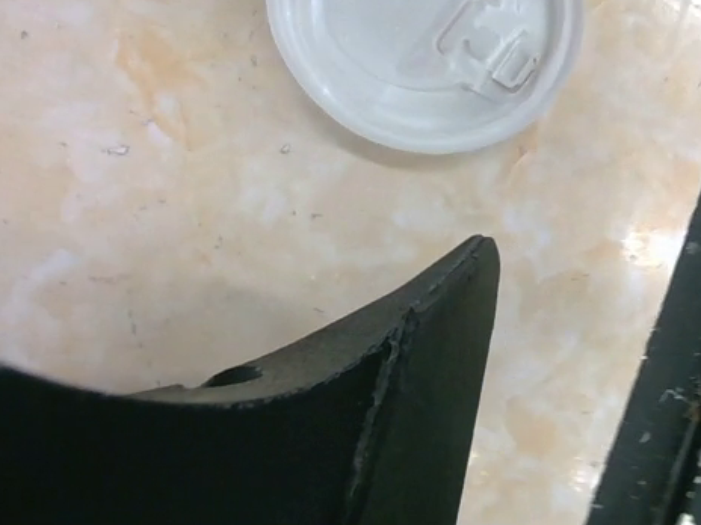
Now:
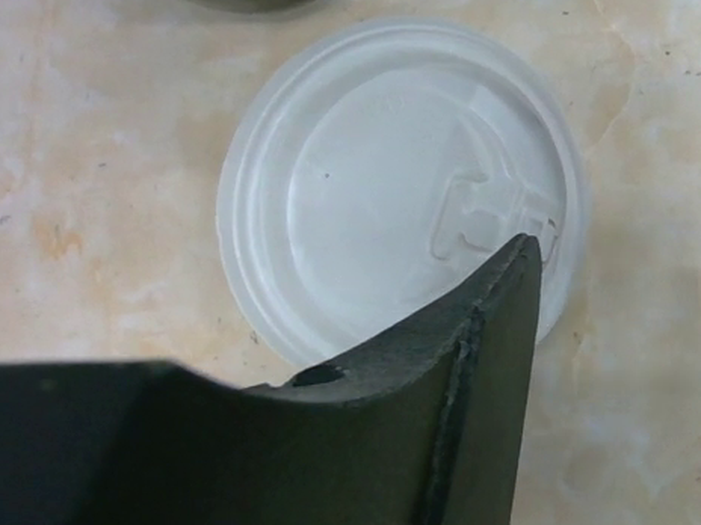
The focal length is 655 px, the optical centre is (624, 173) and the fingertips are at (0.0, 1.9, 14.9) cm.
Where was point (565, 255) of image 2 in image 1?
[539, 86]
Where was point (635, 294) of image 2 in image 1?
[574, 134]
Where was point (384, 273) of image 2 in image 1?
[390, 46]
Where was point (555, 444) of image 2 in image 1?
[479, 221]
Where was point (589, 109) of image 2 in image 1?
out of view
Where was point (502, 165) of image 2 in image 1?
[514, 0]
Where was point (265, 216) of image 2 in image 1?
out of view
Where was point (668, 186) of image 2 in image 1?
[626, 65]
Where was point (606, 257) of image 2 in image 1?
[563, 101]
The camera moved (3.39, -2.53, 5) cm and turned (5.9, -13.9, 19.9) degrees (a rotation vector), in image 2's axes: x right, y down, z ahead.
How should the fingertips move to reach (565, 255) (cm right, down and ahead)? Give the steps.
Match in image 1: (539, 86)
Lens distortion: small
Without the rotation = (539, 86) rotated by (-5.9, 13.9, -19.9) degrees = (683, 160)
Disparity in x = 683 - 565 = 118 px
Pixels from centre = 683 - 624 = 59 px
Depth = (focal length * move right - pixels from centre * move ahead) / disparity = (655 * 3.39 - 59 * 5) / 118 = (2220.45 - 295) / 118 = 1925.45 / 118 = 16.3 cm
Right of the camera = (x - centre x) * depth / focal length = (565 - 624) * 16.3 / 655 = -1.5 cm
Down from the camera = (y - centre y) * depth / focal length = (255 - 173) * 16.3 / 655 = 2.0 cm
From the fingertips = (right, down, depth) - fingertips = (-1.5, 2.0, 16.3) - (0.0, 1.9, 14.9) = (-1.5, 0.1, 1.4) cm
Between the fingers? maybe
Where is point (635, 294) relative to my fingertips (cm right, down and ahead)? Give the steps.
Match in image 1: (574, 134)
Lens distortion: small
Without the rotation = (574, 134) rotated by (-5.9, 13.9, -19.9) degrees = (732, 192)
Disparity in y = 192 - 294 = -102 px
Pixels from centre = 192 - 173 = 19 px
Depth = (focal length * move down - pixels from centre * move ahead) / disparity = (655 * (-2.53) - 19 * 5) / (-102) = (-1657.15 - 95) / (-102) = -1752.15 / (-102) = 17.2 cm
Right of the camera = (x - centre x) * depth / focal length = (635 - 624) * 17.2 / 655 = 0.3 cm
Down from the camera = (y - centre y) * depth / focal length = (294 - 173) * 17.2 / 655 = 3.2 cm
From the fingertips = (right, down, depth) - fingertips = (0.3, 3.2, 17.2) - (0.0, 1.9, 14.9) = (0.3, 1.3, 2.3) cm
Between the fingers? no
